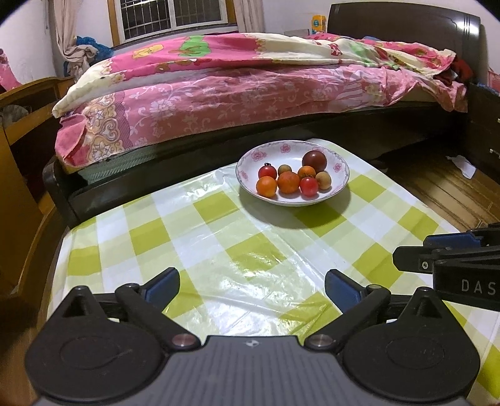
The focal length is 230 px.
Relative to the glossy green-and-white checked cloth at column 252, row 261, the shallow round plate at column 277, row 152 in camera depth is farther.
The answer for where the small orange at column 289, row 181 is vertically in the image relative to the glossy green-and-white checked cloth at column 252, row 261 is up.
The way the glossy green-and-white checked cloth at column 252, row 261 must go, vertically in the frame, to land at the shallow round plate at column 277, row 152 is up.
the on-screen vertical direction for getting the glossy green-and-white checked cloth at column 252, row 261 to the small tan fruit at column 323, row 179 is up
